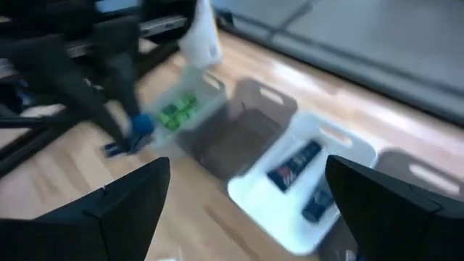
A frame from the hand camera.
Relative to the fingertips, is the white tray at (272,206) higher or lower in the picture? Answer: lower
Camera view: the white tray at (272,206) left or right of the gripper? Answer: right
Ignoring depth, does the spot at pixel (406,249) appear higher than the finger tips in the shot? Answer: no
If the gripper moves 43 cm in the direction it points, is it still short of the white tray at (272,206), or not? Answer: no
